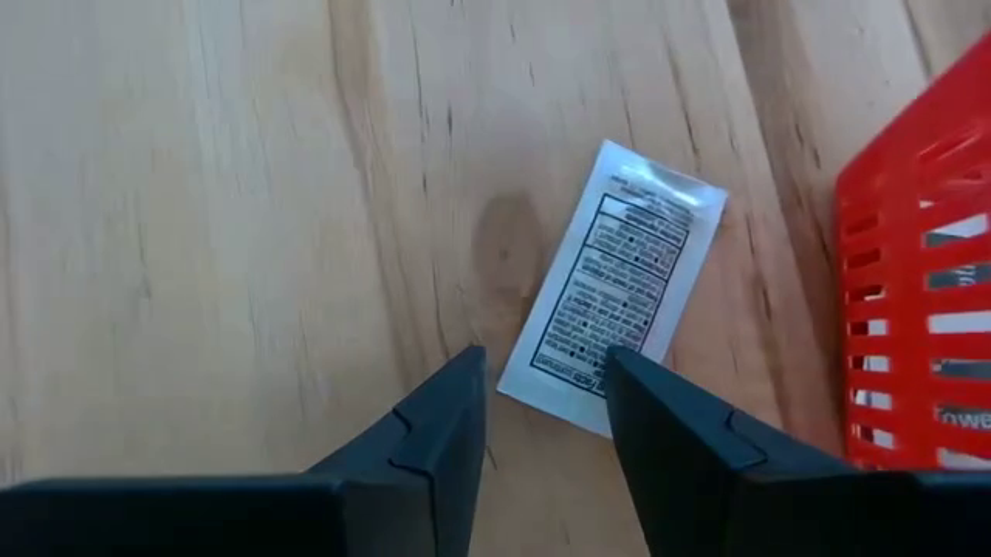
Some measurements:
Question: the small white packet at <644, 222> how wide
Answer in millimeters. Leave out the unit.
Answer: 33

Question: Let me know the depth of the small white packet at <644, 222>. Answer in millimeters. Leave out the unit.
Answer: 124

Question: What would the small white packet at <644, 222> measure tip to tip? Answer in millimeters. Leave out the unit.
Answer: 67

